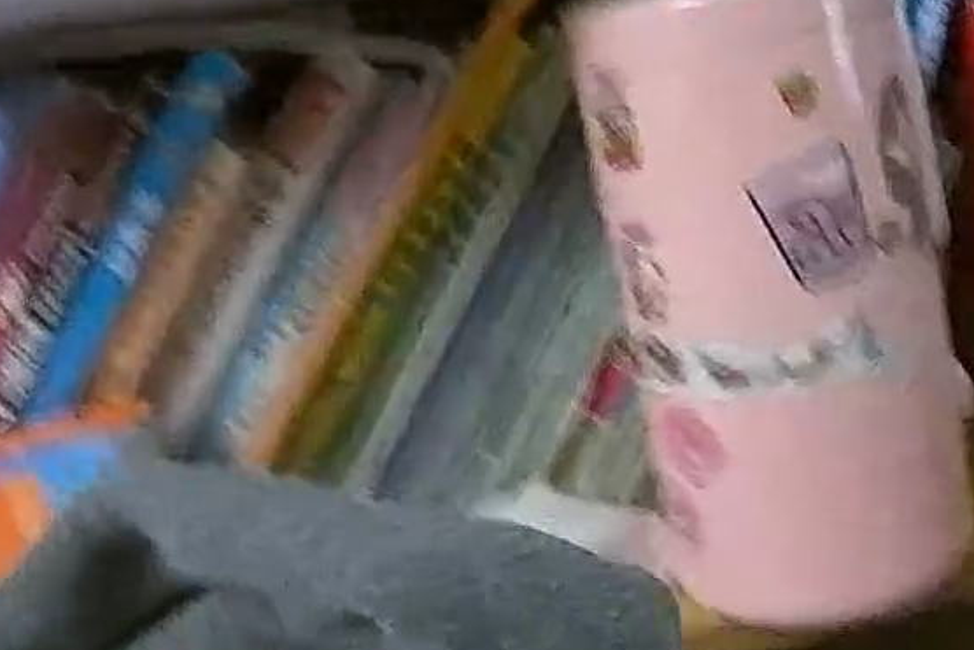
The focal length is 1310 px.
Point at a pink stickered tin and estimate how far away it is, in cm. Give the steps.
Pixel: (782, 307)
Opposite edges: (623, 326), (942, 270)
Size in the image = √((942 − 623)² + (326 − 270)²) = 324 px
Actual size ≈ 8.3 cm
Depth = focal length × actual size ÷ size in the image = 1310 × 8.3 ÷ 324 = 33.6 cm
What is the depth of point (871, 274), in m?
0.307
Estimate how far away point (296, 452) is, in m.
0.401
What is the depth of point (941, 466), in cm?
33.0
